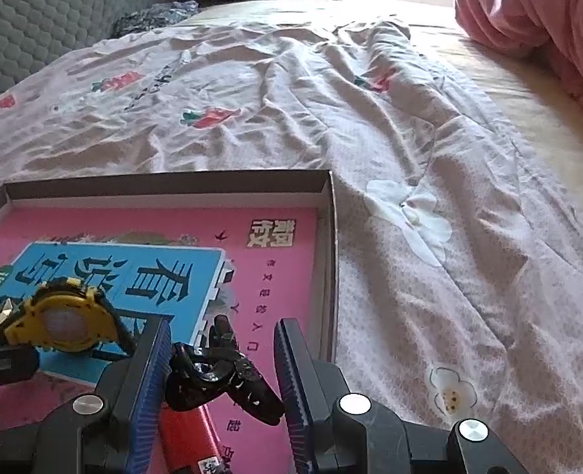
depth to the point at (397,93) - 45.2 cm
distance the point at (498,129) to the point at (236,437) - 42.9 cm
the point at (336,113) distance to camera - 43.9 cm
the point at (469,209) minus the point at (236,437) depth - 12.5 cm
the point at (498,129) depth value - 41.1 cm
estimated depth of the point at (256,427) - 15.2 cm
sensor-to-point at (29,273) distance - 23.8 cm
